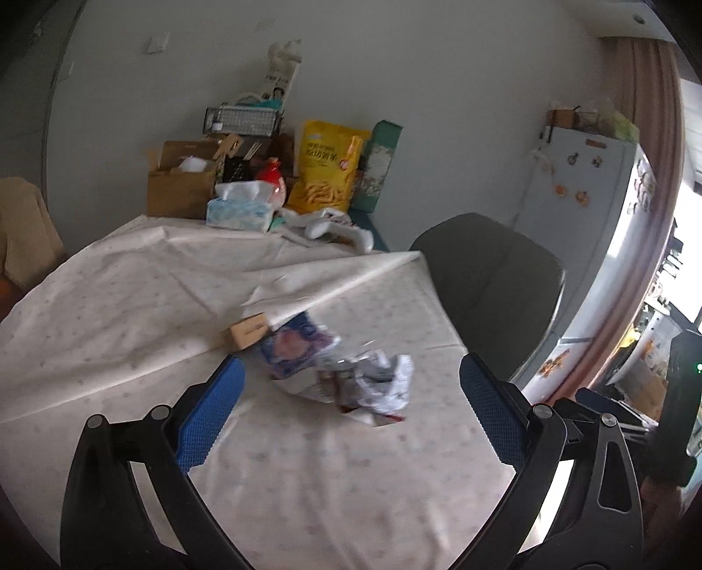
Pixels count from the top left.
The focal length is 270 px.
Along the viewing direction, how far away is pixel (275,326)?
31.6 cm
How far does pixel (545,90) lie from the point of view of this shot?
79.5 cm
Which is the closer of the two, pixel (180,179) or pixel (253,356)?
pixel (253,356)
